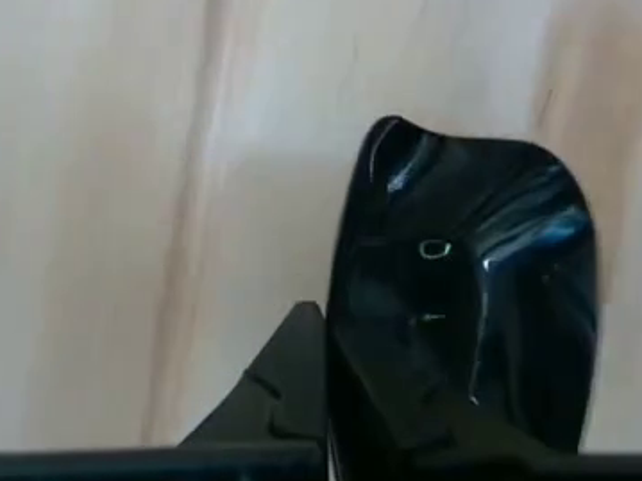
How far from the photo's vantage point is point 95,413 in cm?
14.9

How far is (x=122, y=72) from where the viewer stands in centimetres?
14.2

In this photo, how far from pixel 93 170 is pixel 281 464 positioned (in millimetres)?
124

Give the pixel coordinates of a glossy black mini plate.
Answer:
(471, 270)

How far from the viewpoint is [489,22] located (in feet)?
0.57

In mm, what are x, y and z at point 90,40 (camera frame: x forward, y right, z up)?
(139, -57, 50)

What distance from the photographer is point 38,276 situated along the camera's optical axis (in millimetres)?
140

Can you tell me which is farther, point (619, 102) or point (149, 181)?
point (619, 102)

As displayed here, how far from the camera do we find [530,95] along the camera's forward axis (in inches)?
7.14

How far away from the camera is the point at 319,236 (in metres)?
0.16

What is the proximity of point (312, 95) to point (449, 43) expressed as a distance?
0.04m

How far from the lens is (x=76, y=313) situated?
0.14 m

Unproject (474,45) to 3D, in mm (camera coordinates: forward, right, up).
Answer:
(173, 45, 58)

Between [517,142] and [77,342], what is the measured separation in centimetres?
13.6

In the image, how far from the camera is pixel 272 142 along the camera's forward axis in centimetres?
15.7

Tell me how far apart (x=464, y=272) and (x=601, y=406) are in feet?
0.29

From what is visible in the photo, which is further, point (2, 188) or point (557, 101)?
point (557, 101)

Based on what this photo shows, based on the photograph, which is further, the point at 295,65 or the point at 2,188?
the point at 295,65
